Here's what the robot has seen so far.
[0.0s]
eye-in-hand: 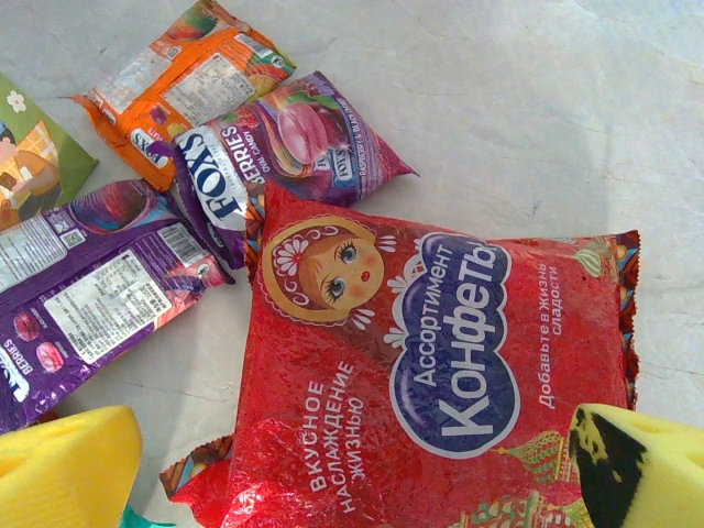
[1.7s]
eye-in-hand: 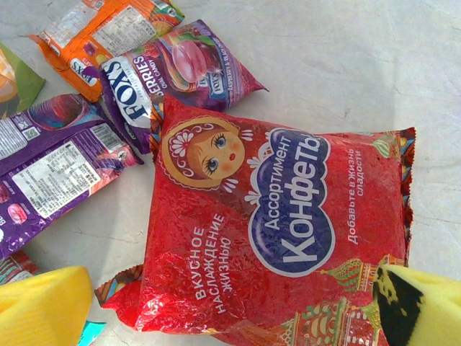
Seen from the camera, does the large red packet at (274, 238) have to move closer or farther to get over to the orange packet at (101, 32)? farther
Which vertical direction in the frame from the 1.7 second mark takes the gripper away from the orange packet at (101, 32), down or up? down
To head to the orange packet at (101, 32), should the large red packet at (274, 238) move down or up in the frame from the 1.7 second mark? up
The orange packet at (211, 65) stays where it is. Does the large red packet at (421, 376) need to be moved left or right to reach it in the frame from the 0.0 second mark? left
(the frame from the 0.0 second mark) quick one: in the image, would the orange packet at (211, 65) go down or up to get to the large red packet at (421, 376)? down
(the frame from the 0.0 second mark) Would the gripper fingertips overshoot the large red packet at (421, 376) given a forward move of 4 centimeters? no
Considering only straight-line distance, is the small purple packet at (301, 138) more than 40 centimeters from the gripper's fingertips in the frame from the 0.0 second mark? no
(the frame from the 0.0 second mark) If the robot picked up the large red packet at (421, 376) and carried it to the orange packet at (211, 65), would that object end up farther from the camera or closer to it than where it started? farther
